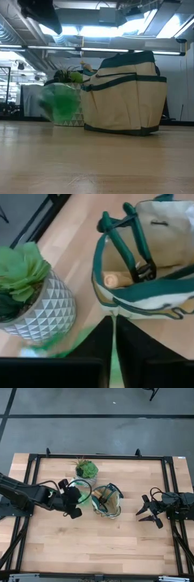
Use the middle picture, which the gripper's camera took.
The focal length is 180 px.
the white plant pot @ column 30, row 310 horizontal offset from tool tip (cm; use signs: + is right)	-10
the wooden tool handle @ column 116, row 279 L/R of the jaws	right
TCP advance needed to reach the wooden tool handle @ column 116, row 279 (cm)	10
